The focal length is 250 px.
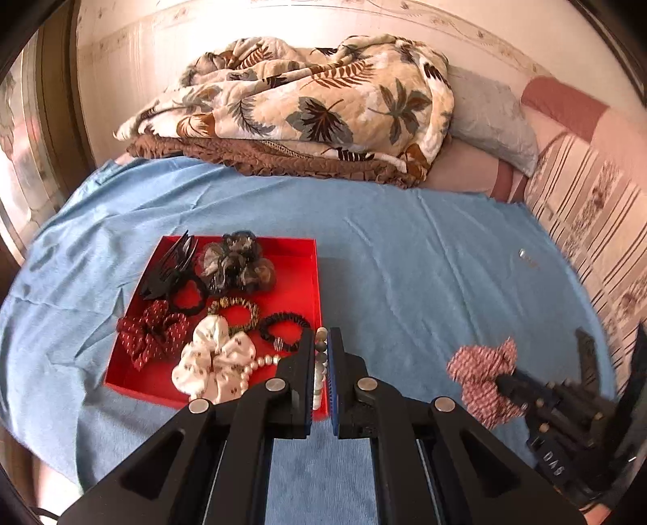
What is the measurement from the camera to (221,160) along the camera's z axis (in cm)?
51.8

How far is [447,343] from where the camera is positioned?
0.967 ft

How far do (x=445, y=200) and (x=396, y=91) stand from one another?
0.294m

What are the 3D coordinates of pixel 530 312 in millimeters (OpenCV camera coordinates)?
(384, 76, 334)

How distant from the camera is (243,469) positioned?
4.5 centimetres

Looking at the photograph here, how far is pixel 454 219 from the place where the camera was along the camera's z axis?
1.630 feet

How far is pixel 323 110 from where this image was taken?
1.438 ft

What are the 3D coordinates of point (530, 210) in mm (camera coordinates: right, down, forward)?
(666, -196, 565)

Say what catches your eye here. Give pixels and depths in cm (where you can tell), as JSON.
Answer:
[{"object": "dark sheer scrunchie", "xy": [237, 263], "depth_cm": 28.4}, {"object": "gold-and-black beaded band", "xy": [239, 311]}, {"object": "black band", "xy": [283, 325]}, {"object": "red dotted scrunchie", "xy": [152, 329], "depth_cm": 22.3}, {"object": "red tray", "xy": [311, 259]}, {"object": "leaf-print quilt", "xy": [303, 101], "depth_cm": 43.3}]

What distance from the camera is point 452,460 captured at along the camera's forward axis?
0.044m

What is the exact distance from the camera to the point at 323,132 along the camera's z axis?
0.462 metres

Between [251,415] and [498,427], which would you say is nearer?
[251,415]

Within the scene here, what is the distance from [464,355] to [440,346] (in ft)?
0.421

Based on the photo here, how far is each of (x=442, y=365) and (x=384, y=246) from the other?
0.215 m

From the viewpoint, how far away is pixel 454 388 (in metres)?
0.249

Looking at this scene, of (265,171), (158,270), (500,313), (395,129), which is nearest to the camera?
(158,270)

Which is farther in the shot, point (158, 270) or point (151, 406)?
point (158, 270)

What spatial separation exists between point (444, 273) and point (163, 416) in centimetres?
44.3
